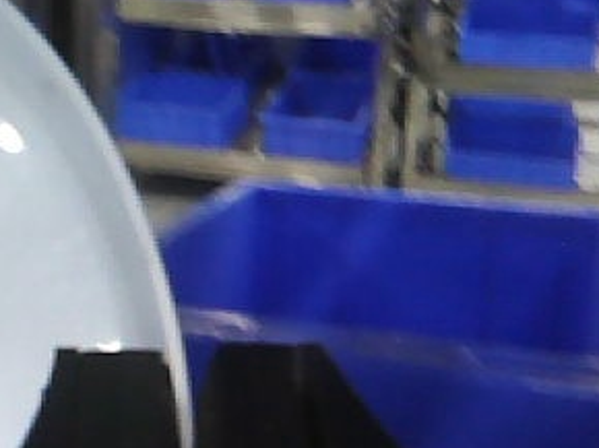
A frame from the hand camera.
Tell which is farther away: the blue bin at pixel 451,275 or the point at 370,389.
Looks like the blue bin at pixel 451,275.
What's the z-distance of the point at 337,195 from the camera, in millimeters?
About 994 millimeters.
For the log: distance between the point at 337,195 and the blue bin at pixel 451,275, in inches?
It's about 5 inches.
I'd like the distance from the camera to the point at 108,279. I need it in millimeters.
179 millimeters, roughly.
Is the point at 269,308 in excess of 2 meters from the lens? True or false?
False
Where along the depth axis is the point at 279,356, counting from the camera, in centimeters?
The camera is 11 centimeters from the point at 279,356.
